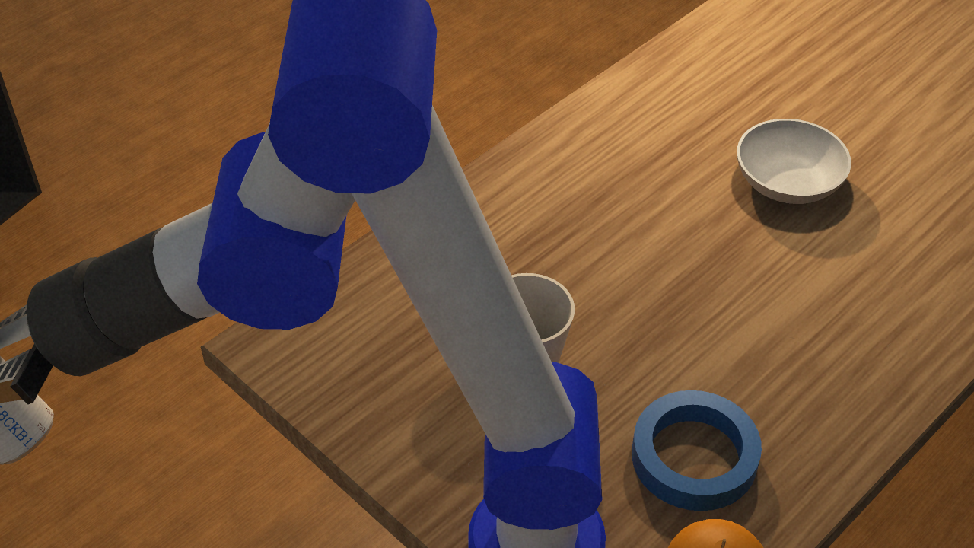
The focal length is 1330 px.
<question>depth of the bowl near (793, 160)</question>
<answer>4.5 ft</answer>
<question>Relative to the camera, is pixel (132, 278) farther off than pixel (790, 137)? (Y/N)</question>
<answer>N</answer>
<question>Compare pixel (479, 355) with pixel (268, 113): which one is closer to the camera?</question>
<answer>Pixel (479, 355)</answer>
